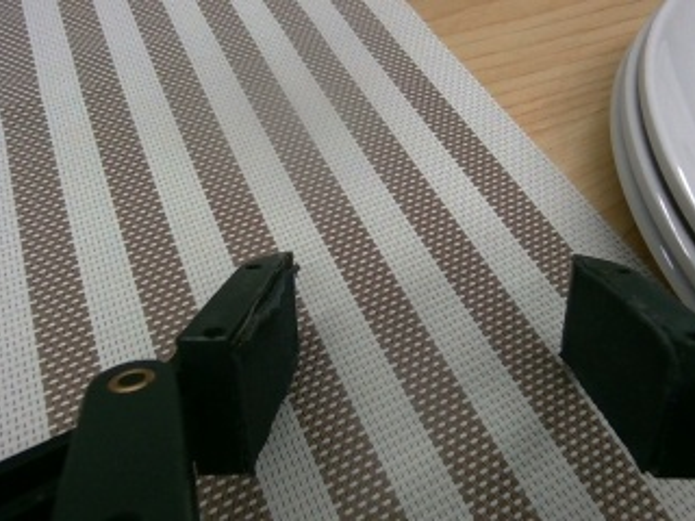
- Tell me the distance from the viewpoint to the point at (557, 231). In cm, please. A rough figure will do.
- 17 centimetres
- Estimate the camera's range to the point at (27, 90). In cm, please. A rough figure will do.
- 20 centimetres
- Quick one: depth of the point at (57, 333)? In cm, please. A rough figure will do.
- 14 centimetres
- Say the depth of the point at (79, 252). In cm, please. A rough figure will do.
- 16 centimetres
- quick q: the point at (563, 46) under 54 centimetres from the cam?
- Yes
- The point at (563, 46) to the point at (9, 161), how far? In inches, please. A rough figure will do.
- 10 inches
